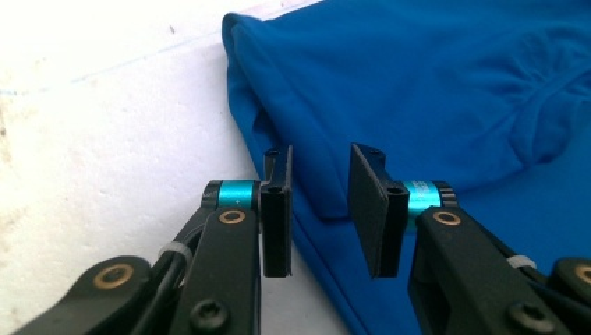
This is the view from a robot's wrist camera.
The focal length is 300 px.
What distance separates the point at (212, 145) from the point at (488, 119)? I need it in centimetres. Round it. About 14cm apart.
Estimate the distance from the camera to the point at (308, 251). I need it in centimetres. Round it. It's 10cm away.
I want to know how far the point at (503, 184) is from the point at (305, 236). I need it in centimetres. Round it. About 10cm, straight-line.
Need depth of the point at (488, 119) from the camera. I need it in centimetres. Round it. Close to 15cm.
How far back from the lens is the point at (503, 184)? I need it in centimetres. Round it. It's about 14cm away.
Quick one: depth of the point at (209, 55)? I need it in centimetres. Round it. 16cm from the camera.
